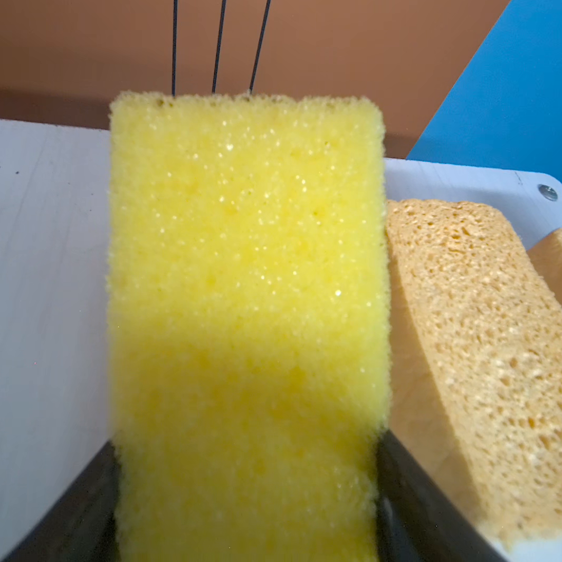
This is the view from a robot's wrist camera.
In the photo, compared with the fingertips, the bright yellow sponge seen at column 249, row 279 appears higher.
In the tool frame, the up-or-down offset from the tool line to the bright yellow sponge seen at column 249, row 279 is 4.8 cm up.
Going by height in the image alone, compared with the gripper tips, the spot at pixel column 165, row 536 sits lower.
